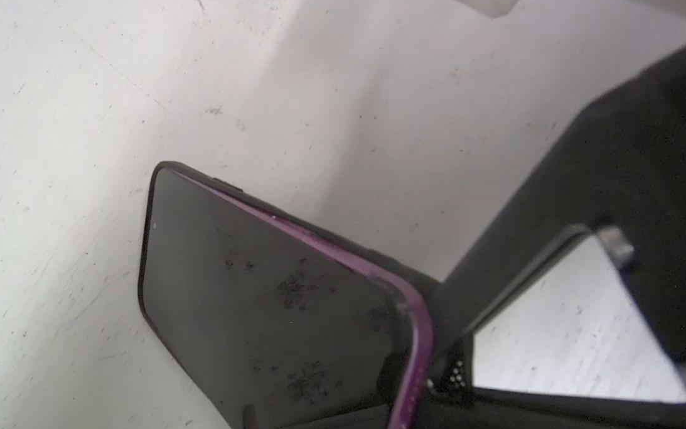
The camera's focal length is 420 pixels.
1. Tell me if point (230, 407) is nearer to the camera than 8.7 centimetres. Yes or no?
No.
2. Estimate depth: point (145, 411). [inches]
7.5 inches.
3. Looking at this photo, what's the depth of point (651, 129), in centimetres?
7.2 centimetres.
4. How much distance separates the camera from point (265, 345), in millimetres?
132 millimetres.
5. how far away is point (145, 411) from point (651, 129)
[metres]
0.209 metres.
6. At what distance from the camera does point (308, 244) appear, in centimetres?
12.0 centimetres.
